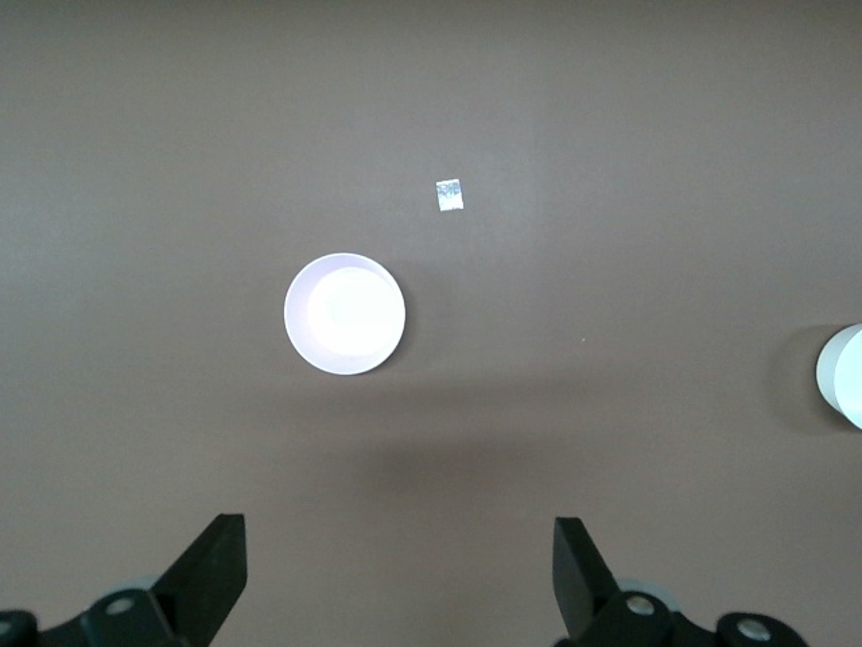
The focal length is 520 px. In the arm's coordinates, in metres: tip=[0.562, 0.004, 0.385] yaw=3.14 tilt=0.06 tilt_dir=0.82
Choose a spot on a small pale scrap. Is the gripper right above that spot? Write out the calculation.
Small pale scrap: at (450, 198)
Going straight down, the gripper lands at: (440, 340)
Gap right in the image ≈ 0.013 m
Gap up in the image ≈ 0.145 m
Image right, in the arm's axes = (cos(yaw), sin(yaw)) = (cos(3.14), sin(3.14)) = (-1.000, 0.002)
Image up, in the arm's axes = (-sin(yaw), cos(yaw)) = (-0.002, -1.000)
Move = gap right × image right + gap up × image up = 0.013 × (-1.000, 0.002) + 0.145 × (-0.002, -1.000) = (-0.013, -0.145) m
Goal = tip + move = (0.562, 0.004) + (-0.013, -0.145) = (0.549, -0.141) m
Distance to move = √((-0.013)² + (-0.145)²) = 0.146 m
Lined up (within 0.02 m)? 0.146 ≥ 0.02, so no
